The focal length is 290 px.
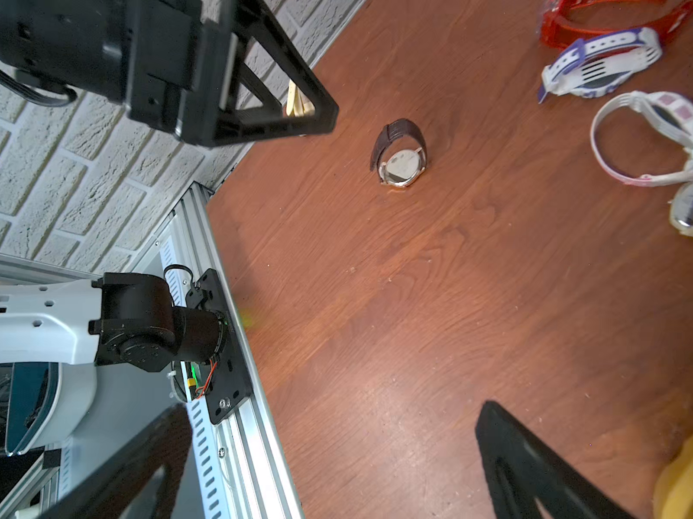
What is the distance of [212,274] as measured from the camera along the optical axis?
433mm

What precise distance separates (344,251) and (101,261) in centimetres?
54.1

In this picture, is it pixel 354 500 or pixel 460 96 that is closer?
pixel 354 500

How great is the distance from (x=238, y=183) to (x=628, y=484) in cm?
51.5

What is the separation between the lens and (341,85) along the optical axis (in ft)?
1.335

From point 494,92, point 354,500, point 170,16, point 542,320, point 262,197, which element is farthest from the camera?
point 262,197

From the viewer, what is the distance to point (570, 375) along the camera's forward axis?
203 mm

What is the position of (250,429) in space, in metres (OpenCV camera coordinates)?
(-0.111, 0.181, 0.332)

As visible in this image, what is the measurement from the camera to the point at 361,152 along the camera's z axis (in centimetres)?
35.6

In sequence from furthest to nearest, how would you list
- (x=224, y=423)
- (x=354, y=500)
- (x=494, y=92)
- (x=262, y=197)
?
(x=262, y=197)
(x=224, y=423)
(x=494, y=92)
(x=354, y=500)

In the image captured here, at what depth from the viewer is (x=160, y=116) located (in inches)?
5.64

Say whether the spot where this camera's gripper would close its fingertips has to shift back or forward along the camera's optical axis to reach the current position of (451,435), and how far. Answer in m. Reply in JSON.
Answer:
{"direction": "forward", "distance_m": 0.135}

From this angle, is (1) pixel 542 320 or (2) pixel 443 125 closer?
(1) pixel 542 320

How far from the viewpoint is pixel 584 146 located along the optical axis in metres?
0.233

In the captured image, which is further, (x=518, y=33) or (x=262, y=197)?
(x=262, y=197)

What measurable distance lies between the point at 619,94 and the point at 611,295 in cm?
14.7

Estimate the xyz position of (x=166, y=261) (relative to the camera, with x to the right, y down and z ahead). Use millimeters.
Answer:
(-333, 2, 529)

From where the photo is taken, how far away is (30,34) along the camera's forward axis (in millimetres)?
127

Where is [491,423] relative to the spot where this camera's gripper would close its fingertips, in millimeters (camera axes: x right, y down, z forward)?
(47, -3, -4)

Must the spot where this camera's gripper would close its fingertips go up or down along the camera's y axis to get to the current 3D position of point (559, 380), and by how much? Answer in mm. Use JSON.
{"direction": "down", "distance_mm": 28}

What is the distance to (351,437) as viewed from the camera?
271mm

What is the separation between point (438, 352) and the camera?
0.824 ft

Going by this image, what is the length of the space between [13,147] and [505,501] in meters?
0.629

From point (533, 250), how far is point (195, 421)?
0.425 meters

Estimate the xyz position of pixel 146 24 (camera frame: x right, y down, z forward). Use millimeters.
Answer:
(-89, -98, 126)

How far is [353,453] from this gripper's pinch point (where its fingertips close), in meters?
0.206

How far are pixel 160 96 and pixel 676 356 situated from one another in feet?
1.041
